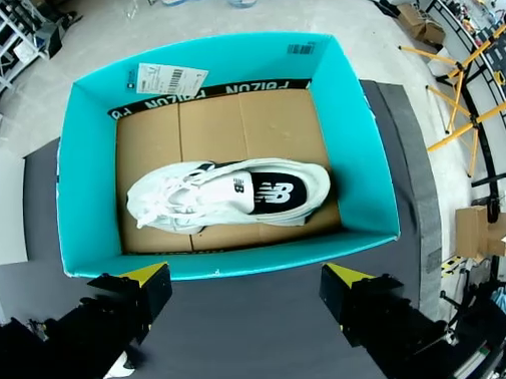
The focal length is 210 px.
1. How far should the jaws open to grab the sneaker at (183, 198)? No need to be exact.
I'd estimate 7 cm.
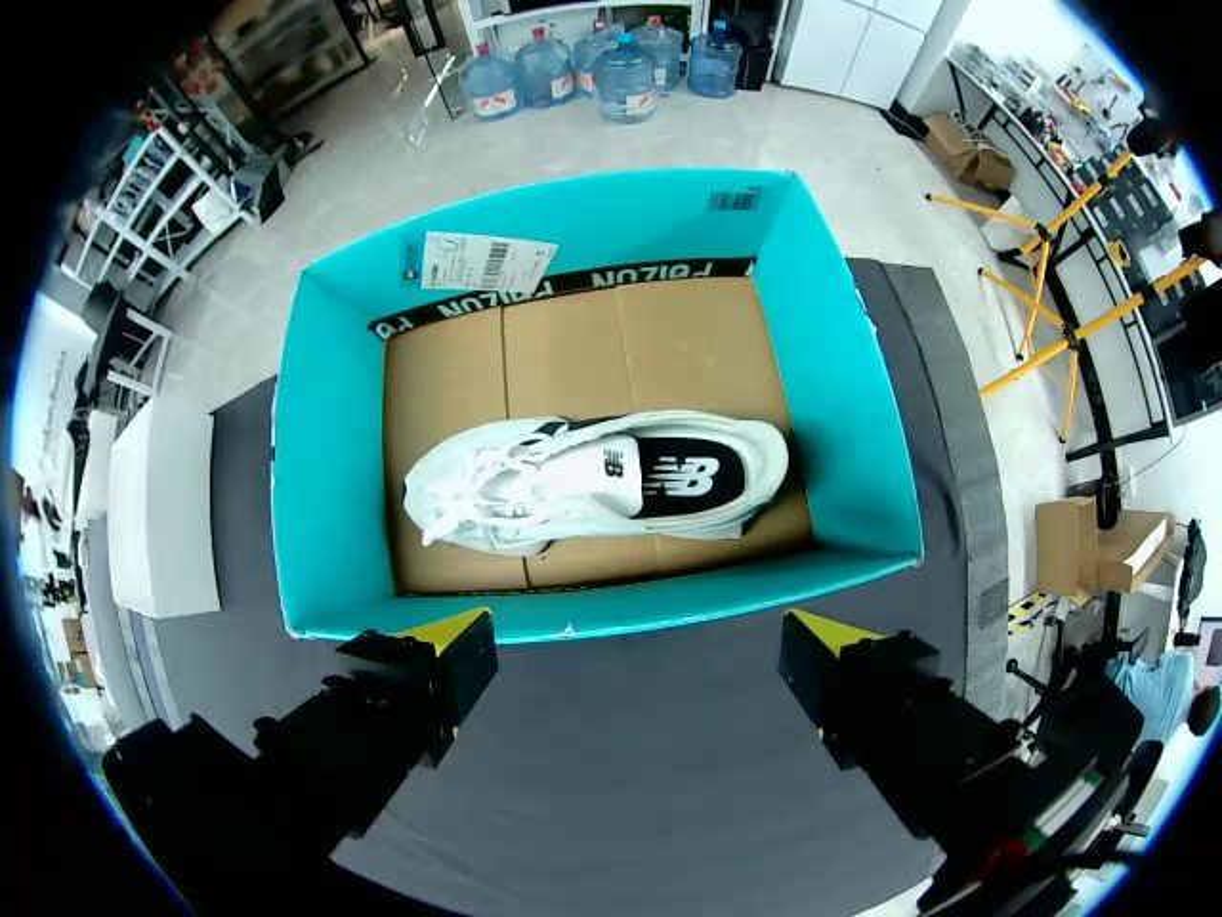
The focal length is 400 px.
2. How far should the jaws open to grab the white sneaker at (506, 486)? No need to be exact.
I'd estimate 7 cm.
